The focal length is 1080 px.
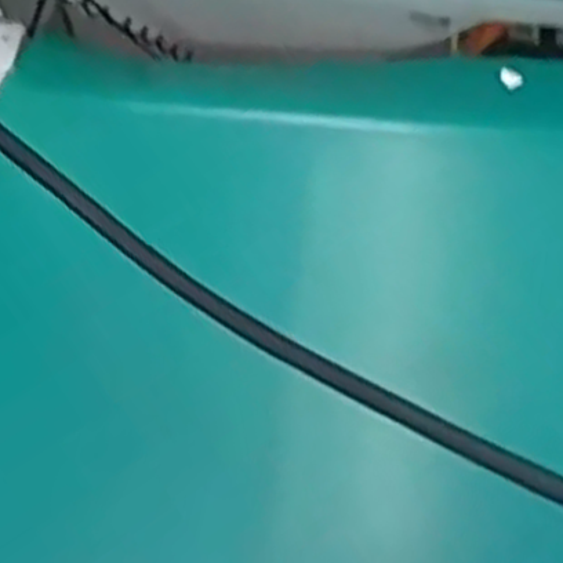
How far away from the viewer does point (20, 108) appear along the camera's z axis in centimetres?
47.4

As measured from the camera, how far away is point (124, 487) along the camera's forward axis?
496 millimetres

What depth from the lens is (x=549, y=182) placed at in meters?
0.458

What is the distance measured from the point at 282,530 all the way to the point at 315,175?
0.562 ft

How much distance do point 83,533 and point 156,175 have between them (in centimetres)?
15.4

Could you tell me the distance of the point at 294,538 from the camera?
1.762 ft

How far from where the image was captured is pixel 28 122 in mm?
474

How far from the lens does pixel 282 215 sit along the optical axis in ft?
1.614

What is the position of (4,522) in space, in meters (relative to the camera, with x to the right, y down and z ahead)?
(-0.108, 0.093, 0.449)

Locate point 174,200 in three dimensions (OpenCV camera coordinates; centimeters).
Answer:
(-4.8, -3.7, 48.9)

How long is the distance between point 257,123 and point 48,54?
100mm

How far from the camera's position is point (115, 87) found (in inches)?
19.70

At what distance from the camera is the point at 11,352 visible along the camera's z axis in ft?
1.528

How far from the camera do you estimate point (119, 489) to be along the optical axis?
494 mm

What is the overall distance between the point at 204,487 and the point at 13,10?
238mm

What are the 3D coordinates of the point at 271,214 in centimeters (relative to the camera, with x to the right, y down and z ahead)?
(-0.5, -3.1, 49.2)

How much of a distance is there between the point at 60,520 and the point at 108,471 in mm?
31
